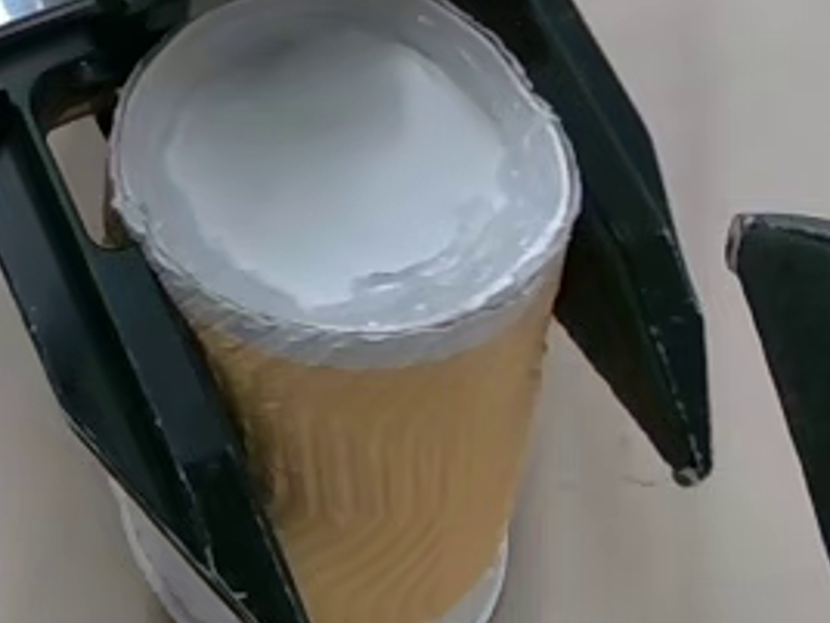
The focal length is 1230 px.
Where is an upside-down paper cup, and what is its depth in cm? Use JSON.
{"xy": [339, 323], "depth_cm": 12.4}
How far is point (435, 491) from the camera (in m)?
0.143
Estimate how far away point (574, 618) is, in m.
0.193
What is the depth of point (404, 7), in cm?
14.6
